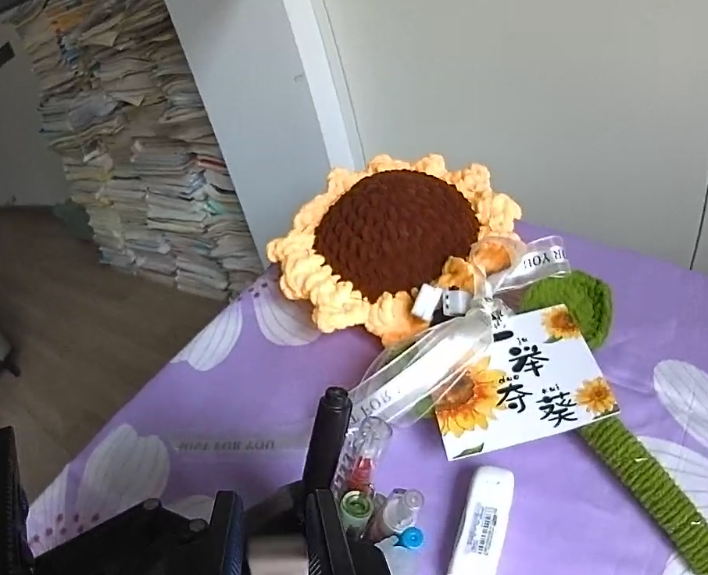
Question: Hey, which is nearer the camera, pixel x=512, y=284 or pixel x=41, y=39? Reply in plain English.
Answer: Pixel x=512, y=284.

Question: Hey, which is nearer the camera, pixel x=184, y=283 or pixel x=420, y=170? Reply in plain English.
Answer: Pixel x=420, y=170.

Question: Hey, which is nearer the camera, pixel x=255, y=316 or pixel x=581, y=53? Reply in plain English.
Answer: Pixel x=255, y=316.

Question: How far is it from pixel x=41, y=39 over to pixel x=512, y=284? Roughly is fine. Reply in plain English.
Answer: approx 1349 millimetres

